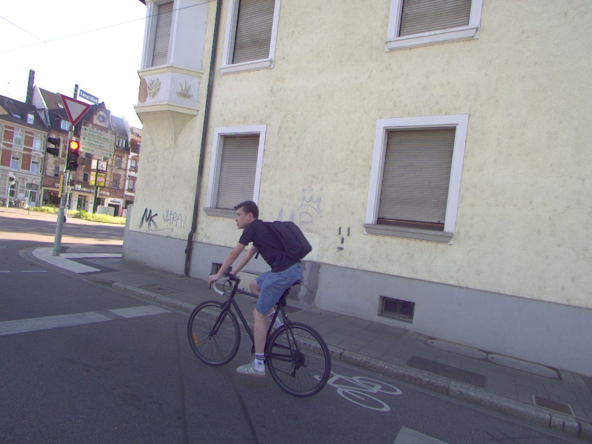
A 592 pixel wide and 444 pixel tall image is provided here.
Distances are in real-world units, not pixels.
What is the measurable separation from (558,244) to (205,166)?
714 cm

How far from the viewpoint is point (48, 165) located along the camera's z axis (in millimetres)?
53452

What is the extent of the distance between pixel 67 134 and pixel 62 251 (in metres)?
54.4

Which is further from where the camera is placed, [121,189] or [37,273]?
[121,189]

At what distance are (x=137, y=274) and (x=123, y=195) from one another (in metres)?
63.1

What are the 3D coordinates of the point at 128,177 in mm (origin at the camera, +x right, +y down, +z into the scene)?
(-30645, -7919, 65522)

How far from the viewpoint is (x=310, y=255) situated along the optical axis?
349cm

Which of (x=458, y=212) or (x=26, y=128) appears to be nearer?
(x=458, y=212)

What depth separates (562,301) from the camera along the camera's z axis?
546 centimetres

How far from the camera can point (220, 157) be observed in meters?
8.88

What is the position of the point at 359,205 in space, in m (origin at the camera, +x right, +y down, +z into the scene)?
(1.21, -0.31, 7.02)

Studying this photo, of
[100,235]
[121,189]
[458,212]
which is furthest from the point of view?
[121,189]

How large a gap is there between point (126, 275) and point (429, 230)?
21.6 ft

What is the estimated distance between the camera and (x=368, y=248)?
6.88 meters

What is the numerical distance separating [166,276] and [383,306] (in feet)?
16.7

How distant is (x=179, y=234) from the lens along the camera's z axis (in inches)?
364

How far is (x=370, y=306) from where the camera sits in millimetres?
6662

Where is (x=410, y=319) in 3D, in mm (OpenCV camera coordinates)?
(2764, 2281, 8927)

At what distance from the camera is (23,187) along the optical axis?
50.6 m

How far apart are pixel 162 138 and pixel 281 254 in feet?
24.5

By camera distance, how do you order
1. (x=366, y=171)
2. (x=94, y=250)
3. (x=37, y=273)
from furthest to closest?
(x=94, y=250), (x=37, y=273), (x=366, y=171)

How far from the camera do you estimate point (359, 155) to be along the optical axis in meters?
7.07

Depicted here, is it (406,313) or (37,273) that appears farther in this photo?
(406,313)
